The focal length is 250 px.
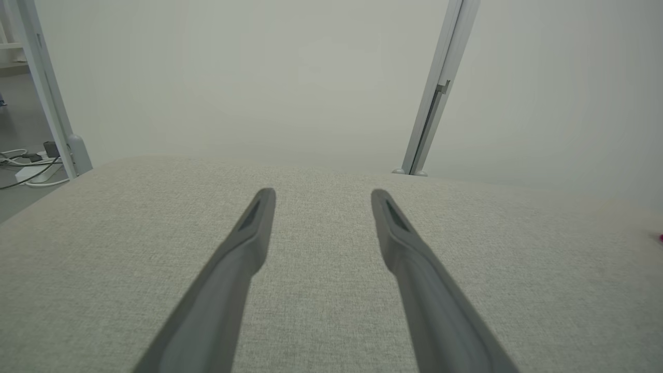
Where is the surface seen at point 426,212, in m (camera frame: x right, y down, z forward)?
(0.126, 0.044, 0.339)

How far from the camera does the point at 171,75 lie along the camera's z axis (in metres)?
0.65

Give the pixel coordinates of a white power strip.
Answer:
[29, 173]

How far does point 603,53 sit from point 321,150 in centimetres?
75.7

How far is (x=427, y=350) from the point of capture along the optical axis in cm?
5.6

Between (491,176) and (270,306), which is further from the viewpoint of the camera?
(491,176)

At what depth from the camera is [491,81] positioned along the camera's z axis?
2.102 feet

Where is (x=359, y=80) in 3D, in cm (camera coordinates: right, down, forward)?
(7.3, -25.2, 64.8)

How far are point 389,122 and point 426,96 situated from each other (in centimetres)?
11.2

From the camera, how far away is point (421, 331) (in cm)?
6.0

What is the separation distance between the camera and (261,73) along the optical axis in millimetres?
644

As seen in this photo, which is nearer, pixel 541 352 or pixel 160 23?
pixel 541 352

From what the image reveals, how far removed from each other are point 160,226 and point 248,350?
0.554 feet

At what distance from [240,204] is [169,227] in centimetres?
7.8

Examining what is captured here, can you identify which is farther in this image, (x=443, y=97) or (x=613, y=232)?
(x=443, y=97)

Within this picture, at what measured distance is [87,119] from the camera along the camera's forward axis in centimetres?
71.2

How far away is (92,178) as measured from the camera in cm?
35.5

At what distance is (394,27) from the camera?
1.931 feet

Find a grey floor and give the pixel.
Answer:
(20,202)
